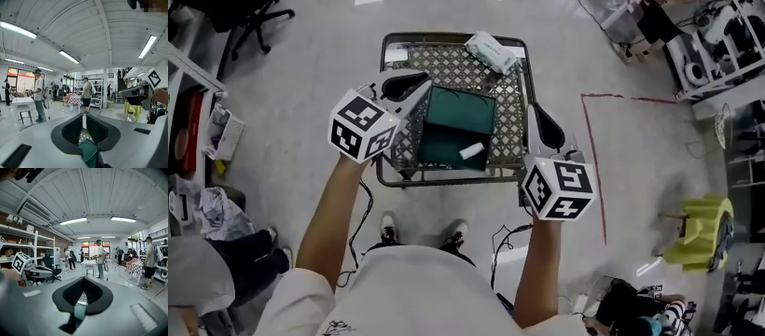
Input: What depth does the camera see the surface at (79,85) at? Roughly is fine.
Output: 3.7m
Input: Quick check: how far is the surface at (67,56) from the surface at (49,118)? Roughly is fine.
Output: 2.6m
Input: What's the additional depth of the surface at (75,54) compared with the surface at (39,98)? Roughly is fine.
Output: 1.3m
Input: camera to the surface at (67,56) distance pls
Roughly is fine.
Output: 2.1m
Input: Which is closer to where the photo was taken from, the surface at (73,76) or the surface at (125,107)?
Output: The surface at (125,107)
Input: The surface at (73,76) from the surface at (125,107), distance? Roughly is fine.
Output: 4.6m
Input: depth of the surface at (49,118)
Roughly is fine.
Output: 1.6m
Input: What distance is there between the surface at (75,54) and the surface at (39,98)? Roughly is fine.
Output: 2.4m
